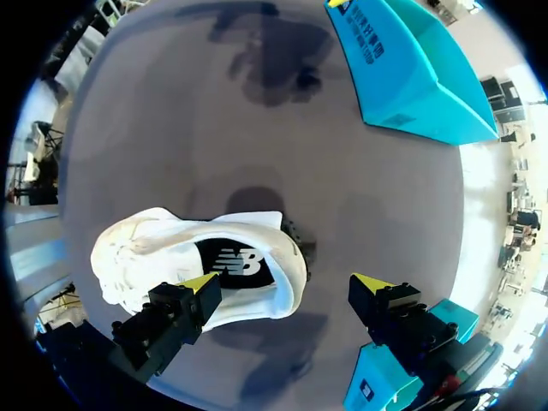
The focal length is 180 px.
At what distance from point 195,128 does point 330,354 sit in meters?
0.431

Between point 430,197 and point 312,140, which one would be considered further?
point 430,197

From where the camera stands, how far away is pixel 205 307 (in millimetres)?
78

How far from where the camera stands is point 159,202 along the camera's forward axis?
0.631 feet

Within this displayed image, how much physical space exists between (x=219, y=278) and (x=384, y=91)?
0.960ft

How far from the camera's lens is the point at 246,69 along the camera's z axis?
19.6 cm

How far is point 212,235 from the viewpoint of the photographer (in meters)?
0.125

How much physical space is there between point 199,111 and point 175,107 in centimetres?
4.3

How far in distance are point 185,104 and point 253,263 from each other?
0.735 ft

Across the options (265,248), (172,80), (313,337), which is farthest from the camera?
(313,337)

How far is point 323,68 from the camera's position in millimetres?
212

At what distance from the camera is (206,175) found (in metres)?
0.201

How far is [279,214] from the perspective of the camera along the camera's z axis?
0.204 metres

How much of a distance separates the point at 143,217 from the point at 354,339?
387 mm

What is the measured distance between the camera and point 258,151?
20.9 cm

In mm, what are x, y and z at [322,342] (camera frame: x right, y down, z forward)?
(62, 226, 246)

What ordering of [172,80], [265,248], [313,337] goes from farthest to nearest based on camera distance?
1. [313,337]
2. [172,80]
3. [265,248]

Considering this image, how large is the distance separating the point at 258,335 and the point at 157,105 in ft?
1.229

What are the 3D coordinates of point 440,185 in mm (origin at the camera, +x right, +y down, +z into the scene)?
(315, -52, 266)

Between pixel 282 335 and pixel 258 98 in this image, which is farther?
pixel 282 335

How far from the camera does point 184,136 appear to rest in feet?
0.628

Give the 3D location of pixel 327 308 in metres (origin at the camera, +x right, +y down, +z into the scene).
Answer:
(0.063, 0.149, 0.240)

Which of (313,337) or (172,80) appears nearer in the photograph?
(172,80)
